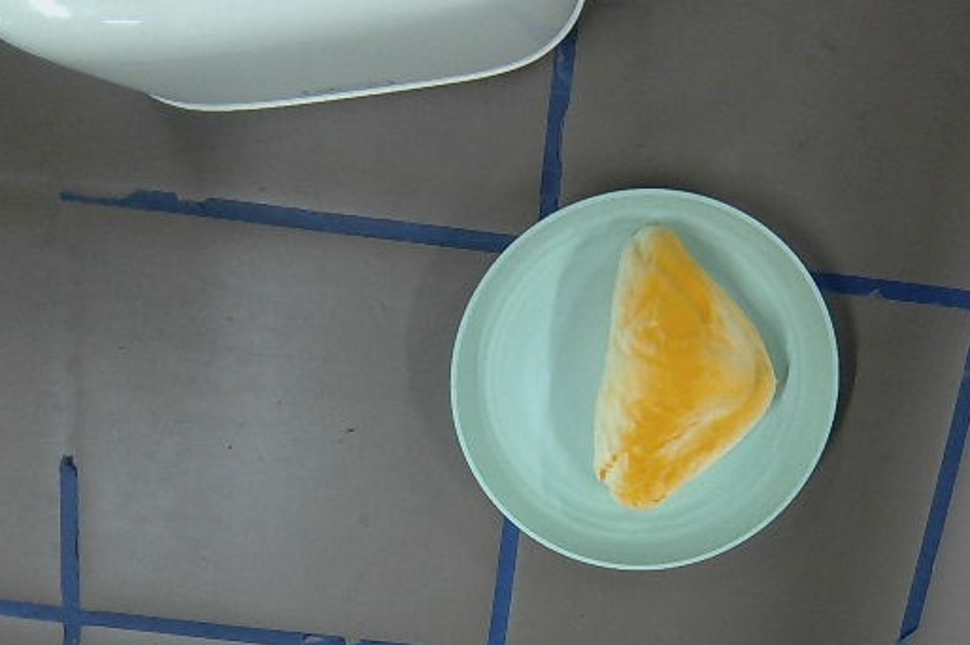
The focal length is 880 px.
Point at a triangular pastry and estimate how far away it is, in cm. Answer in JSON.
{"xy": [678, 368], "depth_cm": 42.2}
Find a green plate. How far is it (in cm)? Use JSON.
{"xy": [514, 453], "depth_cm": 47.1}
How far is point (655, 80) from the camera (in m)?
0.438
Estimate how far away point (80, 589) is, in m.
0.501
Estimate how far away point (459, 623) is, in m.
0.507
